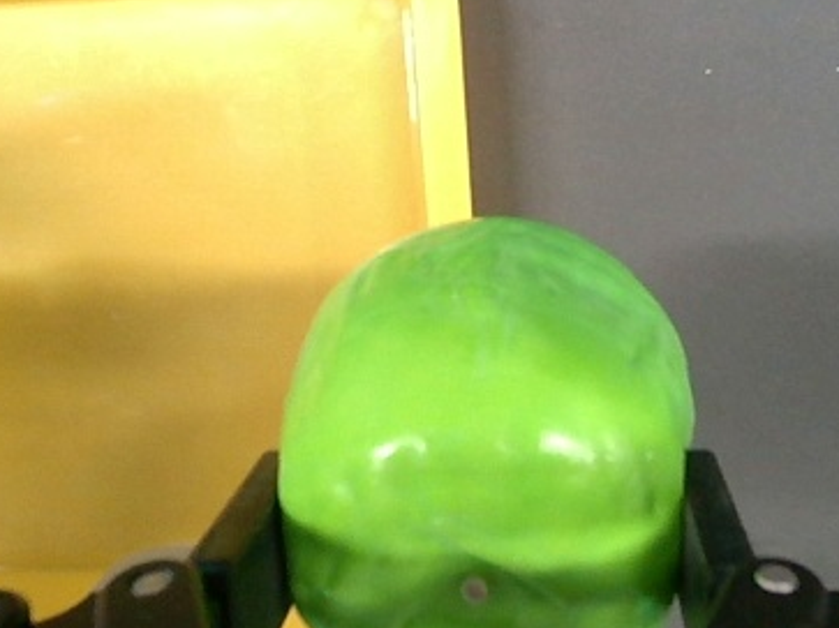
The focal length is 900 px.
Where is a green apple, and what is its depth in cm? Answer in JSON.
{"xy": [484, 497], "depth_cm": 13.1}
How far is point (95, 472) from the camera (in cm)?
34.0
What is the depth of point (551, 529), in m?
0.132
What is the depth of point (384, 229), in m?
0.317
